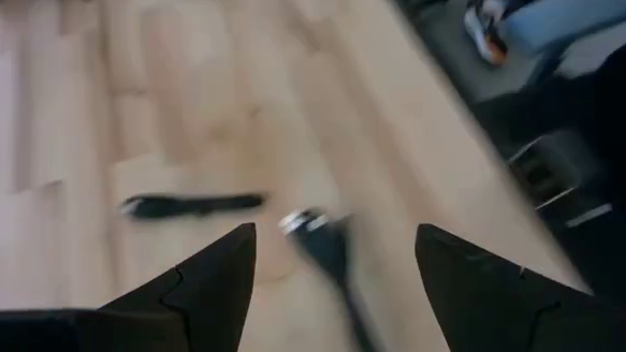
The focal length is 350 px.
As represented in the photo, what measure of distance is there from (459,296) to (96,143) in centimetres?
33.9

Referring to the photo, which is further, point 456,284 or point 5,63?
point 5,63

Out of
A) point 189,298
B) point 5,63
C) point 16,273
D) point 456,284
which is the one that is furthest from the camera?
point 5,63

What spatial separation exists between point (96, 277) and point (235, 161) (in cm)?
14.3

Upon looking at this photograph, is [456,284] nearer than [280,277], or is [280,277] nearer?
[456,284]

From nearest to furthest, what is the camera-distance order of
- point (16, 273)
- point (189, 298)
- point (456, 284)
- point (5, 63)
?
1. point (189, 298)
2. point (456, 284)
3. point (16, 273)
4. point (5, 63)

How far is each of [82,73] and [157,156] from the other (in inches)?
5.51

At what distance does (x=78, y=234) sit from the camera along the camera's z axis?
0.913 ft

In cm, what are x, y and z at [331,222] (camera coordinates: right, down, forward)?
(1.5, 3.8, 28.3)

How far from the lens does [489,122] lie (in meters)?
0.34

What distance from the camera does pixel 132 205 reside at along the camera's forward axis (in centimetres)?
28.3

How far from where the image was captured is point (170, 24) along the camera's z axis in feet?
1.28

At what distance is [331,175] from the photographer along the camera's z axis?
1.005 ft

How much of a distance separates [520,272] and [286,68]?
0.33m

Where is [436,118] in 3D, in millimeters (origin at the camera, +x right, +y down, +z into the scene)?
(118, -55, 335)

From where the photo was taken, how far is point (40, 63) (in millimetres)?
360

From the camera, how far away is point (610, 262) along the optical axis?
0.900 feet

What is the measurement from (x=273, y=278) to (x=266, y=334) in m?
0.04

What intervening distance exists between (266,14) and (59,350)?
1.371 ft

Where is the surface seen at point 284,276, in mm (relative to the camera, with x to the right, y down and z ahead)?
(-22, 77, 267)

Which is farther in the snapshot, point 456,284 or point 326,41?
point 326,41

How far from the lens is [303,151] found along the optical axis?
12.47 inches

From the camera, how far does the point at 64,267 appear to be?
10.47 inches
